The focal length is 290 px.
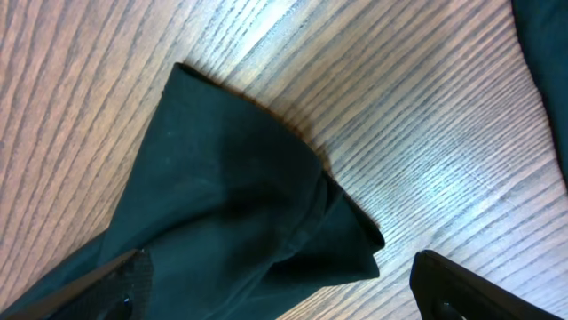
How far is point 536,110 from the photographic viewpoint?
0.497ft

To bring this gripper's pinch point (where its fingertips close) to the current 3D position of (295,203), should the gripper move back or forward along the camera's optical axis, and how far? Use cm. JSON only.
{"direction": "forward", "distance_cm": 8.6}

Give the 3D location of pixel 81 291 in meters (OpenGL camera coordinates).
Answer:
(-0.045, -0.029, -0.063)

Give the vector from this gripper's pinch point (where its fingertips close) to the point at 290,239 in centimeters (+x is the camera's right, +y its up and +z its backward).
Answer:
(0.6, -1.8, -9.3)

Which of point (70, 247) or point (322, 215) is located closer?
point (322, 215)

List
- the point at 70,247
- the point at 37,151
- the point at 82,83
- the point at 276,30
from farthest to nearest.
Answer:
the point at 70,247
the point at 37,151
the point at 82,83
the point at 276,30

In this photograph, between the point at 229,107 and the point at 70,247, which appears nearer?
the point at 229,107

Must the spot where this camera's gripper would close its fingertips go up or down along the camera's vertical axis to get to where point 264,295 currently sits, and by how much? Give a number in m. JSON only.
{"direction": "down", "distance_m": 0.065}

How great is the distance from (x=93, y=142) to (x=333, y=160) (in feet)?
0.511

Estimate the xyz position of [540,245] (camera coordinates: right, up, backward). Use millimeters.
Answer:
(166, -55, -183)

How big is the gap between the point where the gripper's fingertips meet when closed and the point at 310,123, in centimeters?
9.3

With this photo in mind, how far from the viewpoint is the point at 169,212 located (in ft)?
0.646

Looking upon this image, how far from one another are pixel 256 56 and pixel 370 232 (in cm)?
13.2

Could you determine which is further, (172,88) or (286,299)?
(286,299)

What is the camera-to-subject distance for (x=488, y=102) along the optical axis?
0.153m

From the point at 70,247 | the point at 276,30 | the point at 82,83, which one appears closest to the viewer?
the point at 276,30

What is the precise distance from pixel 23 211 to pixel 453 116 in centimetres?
30.4

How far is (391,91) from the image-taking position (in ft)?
0.511

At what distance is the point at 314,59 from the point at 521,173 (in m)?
0.137

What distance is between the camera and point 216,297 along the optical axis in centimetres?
20.8

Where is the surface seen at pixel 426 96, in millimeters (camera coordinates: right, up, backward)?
(78, 34, -155)

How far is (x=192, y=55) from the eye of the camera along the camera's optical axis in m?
0.160

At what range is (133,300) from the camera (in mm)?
84

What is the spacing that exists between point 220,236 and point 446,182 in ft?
0.483

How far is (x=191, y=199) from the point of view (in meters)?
0.191

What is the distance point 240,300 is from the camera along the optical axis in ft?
0.686
